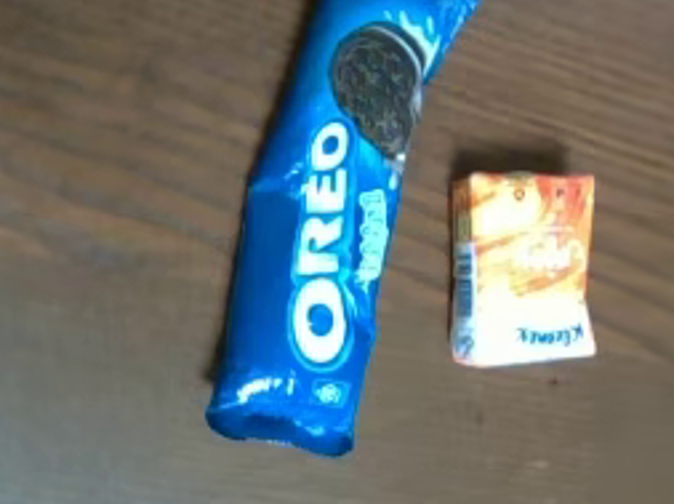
Input: Sweeping your eyes across from the left edge, would the barcode be seen before or after the midpoint?
Output: after
Input: Suppose the image is mirrored across its horizontal midline. Is the orange packet near 523,214 then left or right of centre?
Output: right
